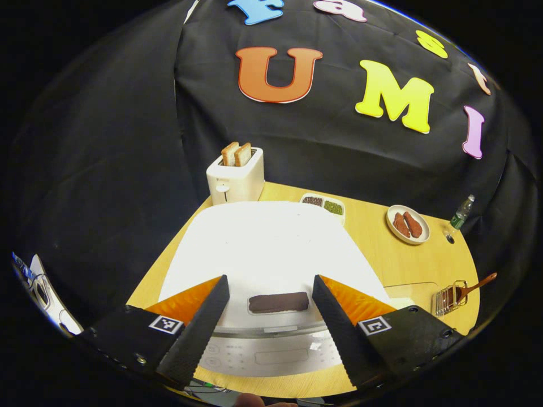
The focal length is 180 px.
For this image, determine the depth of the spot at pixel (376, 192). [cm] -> 67.3
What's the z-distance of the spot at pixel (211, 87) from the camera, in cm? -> 50.6
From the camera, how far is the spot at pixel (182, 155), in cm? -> 66.7
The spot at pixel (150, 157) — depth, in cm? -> 55.0
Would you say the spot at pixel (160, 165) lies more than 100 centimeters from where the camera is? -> no
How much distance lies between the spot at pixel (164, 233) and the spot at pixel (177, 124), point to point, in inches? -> 21.7
